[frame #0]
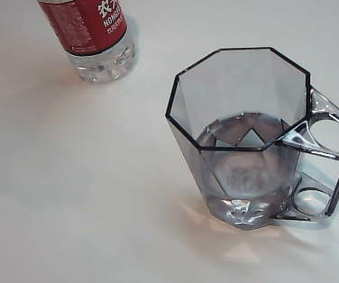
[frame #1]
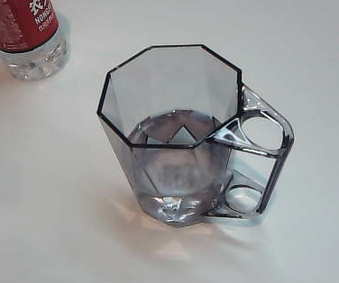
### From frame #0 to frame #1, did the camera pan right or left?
right

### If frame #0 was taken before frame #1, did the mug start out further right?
yes

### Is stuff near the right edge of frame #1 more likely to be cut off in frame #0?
yes

